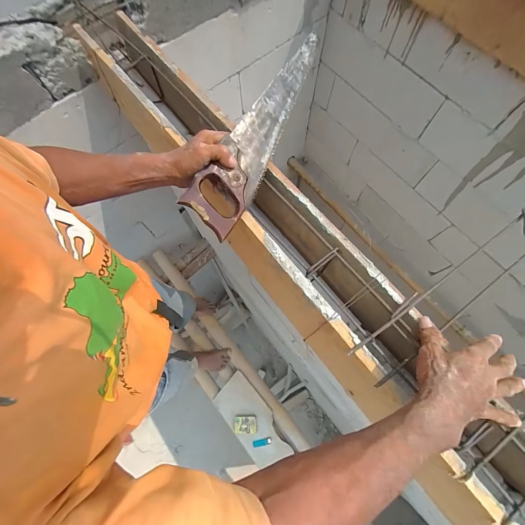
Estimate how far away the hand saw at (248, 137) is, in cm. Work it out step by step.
Edge pixels: (318, 39), (194, 211)
Real size ≈ 36.1 cm
Size in the image = √((318 − 194)² + (211 − 39)²) = 212 px
Focal length ≈ 270 px
Depth = focal length × real size ÷ size in the image = 270 × 36.1 ÷ 212 = 46.0 cm
